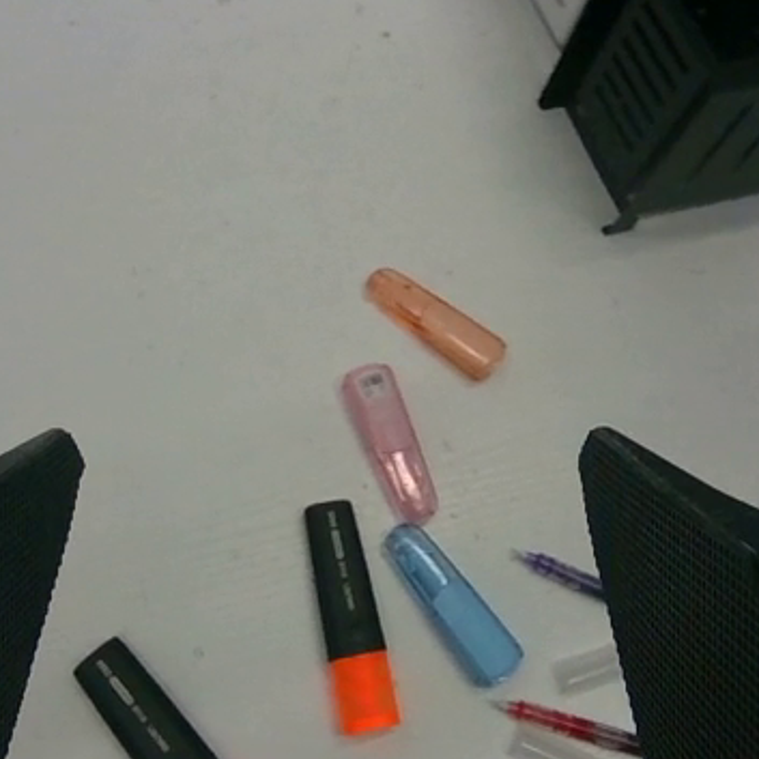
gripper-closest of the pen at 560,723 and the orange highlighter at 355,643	the orange highlighter
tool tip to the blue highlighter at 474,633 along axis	82 mm
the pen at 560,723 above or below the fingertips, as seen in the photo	below
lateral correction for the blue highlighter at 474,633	right
